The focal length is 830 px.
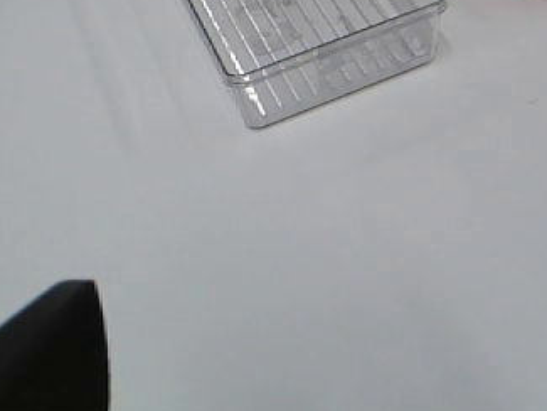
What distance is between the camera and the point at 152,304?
42.0 centimetres

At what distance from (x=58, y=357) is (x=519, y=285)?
324mm

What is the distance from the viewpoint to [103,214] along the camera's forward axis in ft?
1.495

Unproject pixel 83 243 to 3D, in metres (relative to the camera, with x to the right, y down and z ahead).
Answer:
(-0.098, 0.019, 0.447)

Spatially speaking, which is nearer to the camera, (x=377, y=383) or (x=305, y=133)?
(x=377, y=383)

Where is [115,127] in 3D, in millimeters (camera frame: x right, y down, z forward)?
(-91, -46, 490)

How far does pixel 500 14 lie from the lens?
503mm

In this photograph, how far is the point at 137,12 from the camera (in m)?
0.547

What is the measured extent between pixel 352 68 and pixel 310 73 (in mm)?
27

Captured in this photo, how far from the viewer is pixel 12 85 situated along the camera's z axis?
52.2cm

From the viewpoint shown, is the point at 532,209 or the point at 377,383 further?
the point at 532,209

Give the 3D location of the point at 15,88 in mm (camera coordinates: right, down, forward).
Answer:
(-156, -72, 521)

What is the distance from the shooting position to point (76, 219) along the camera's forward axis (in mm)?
456

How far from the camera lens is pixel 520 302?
15.39 inches

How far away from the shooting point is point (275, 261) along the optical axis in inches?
16.67

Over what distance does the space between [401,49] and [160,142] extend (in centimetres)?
14.8

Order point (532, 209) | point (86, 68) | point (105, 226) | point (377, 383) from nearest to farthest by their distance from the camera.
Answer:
point (377, 383)
point (532, 209)
point (105, 226)
point (86, 68)

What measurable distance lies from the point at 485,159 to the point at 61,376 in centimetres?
36.5

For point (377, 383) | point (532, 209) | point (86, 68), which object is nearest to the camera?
point (377, 383)

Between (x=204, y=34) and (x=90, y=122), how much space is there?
0.088 metres

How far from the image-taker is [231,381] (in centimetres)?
39.1

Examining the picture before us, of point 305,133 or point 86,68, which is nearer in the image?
point 305,133

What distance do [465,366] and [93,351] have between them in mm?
286
